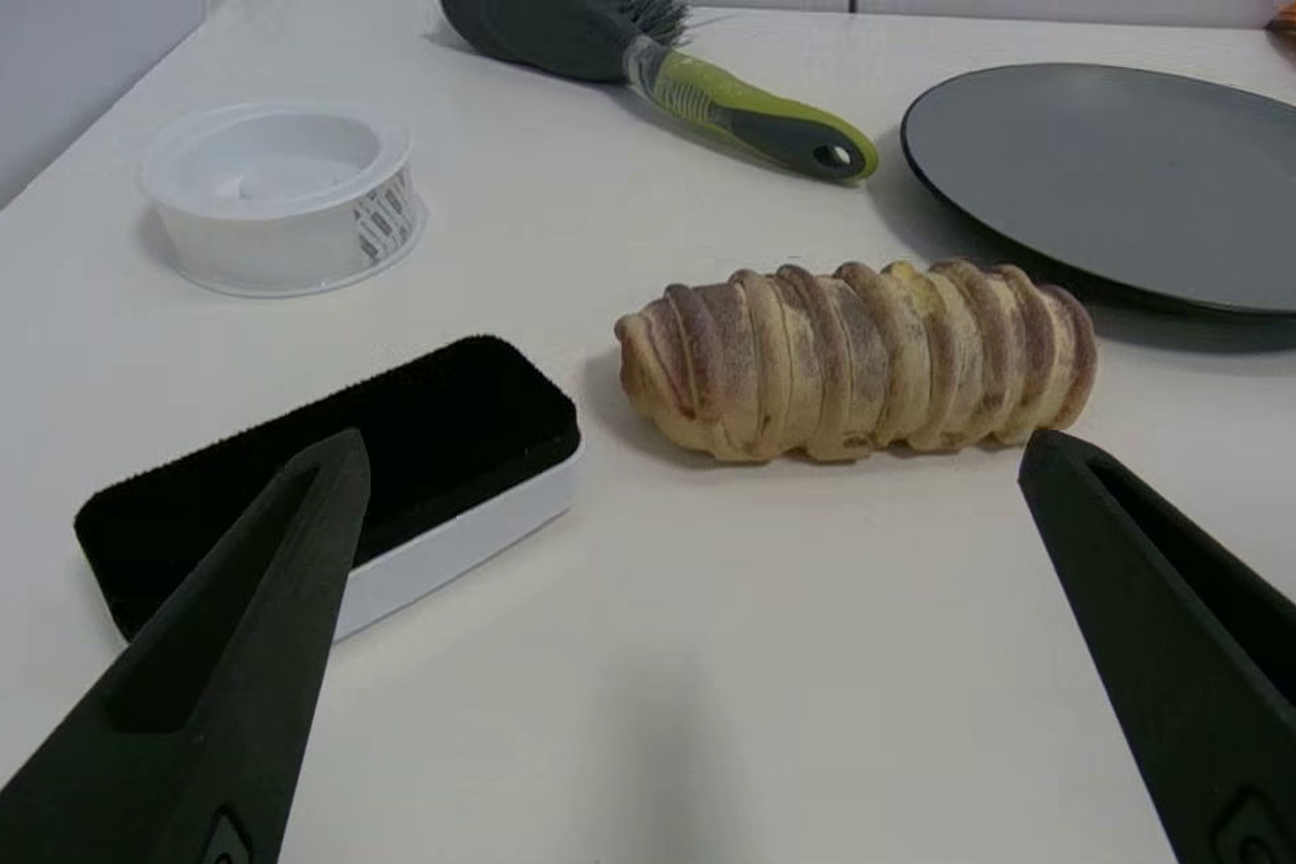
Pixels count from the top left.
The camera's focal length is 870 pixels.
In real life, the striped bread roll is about 14.4 centimetres long.
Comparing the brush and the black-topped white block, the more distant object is the brush.
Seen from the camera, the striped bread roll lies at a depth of 24.8 centimetres.
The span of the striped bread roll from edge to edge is 6.1 centimetres.
